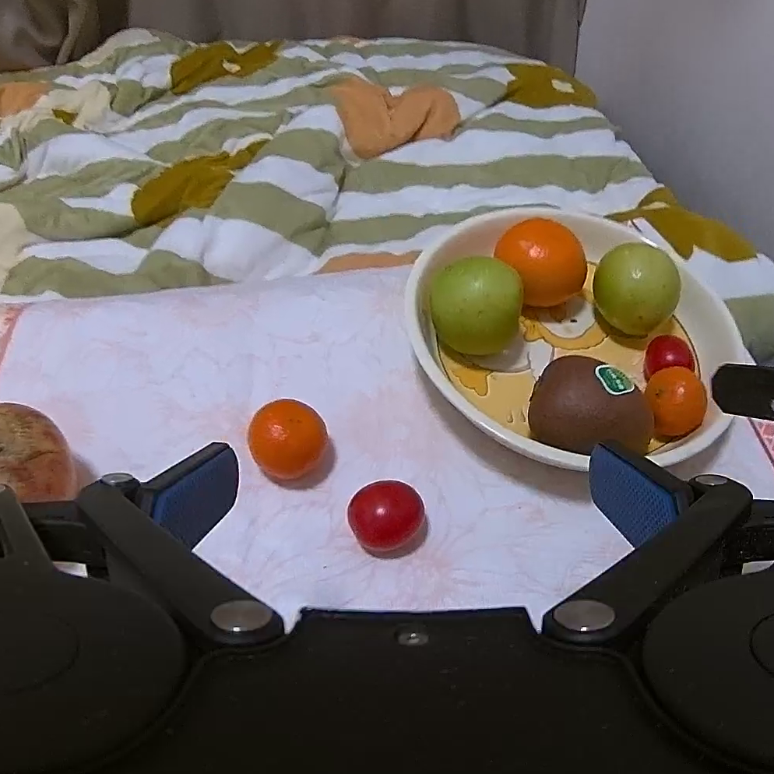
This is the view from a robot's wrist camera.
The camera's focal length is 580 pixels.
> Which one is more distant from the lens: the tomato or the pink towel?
The pink towel.
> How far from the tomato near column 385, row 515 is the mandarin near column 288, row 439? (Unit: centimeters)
5.5 cm.
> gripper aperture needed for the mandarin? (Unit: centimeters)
3.7 cm.
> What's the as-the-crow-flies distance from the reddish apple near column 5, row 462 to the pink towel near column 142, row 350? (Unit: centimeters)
13.0 cm.
